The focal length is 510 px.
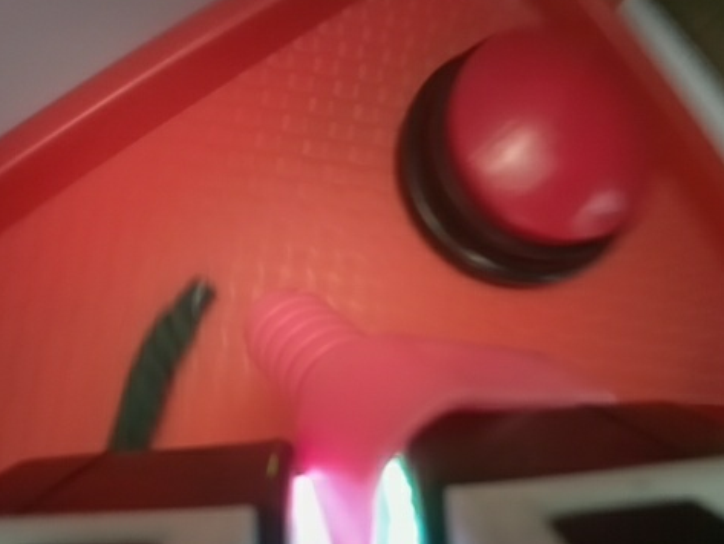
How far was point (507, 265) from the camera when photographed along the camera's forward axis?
0.17 meters

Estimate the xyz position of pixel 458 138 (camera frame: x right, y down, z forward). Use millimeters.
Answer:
(29, -40, 153)

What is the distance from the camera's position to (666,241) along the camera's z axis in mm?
201

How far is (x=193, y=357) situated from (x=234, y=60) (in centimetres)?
10.2

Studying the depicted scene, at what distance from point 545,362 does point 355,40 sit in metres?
0.14

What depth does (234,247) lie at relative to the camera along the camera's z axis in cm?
17.0

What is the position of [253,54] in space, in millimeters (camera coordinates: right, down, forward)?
(-38, -76, 178)

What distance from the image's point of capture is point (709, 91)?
8.78 inches

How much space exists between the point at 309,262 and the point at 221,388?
0.05 metres

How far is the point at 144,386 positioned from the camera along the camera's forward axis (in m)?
0.15

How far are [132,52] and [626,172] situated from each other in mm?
164

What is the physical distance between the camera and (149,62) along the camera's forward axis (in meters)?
0.16

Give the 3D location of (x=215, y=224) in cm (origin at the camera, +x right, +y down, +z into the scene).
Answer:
(-5.0, -1.6, 17.0)

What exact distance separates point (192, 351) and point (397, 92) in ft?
0.39

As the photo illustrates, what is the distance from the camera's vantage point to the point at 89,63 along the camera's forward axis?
15.3 centimetres

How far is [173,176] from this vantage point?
17.0 cm

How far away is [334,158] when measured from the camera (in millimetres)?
181

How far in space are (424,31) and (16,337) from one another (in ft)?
0.59
